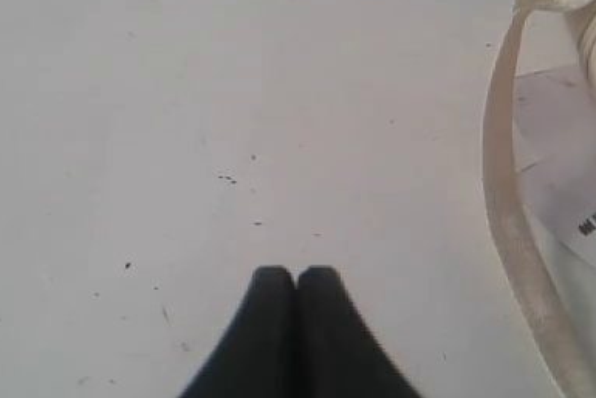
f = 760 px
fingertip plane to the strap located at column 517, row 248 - 13 cm
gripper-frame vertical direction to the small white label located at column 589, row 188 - Down
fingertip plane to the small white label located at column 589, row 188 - 16 cm
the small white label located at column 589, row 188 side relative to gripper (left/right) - Right
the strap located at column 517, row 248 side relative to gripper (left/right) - Right
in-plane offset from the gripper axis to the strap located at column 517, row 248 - 8 cm to the right; 6 cm down
